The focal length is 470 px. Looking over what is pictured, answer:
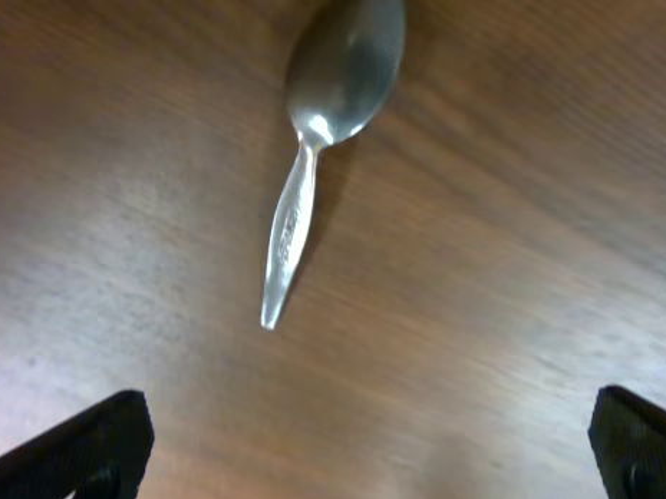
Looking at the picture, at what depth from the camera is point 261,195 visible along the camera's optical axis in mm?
159

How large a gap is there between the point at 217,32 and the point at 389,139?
57 millimetres

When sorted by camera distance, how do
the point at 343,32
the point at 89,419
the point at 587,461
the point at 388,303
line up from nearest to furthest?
the point at 89,419 < the point at 343,32 < the point at 388,303 < the point at 587,461

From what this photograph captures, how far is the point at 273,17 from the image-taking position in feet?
0.416

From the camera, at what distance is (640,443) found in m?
0.074

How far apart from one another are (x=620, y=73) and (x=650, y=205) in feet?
0.136

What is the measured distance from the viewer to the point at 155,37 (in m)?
0.138

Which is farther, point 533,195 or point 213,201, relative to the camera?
point 213,201

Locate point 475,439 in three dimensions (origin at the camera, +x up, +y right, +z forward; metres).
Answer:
(-0.085, 0.064, 0.204)

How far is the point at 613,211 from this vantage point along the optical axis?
13.3cm

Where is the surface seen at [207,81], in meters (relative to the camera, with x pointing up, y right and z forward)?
(0.050, -0.037, 0.141)

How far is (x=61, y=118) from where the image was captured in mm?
160

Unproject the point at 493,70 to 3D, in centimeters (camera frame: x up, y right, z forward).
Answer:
(4.8, 4.3, 12.1)

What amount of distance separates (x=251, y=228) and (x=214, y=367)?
8.1cm

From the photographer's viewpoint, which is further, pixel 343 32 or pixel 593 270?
pixel 593 270

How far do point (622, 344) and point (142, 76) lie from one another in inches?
7.23

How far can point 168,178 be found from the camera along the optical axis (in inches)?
6.45

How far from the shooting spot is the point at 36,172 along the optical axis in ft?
0.575

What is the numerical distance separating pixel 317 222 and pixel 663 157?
10.6 cm

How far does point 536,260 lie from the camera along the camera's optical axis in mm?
148

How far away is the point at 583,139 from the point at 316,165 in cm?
7.6

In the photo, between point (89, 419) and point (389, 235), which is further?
point (389, 235)

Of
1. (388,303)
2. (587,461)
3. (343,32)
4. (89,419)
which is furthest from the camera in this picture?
(587,461)
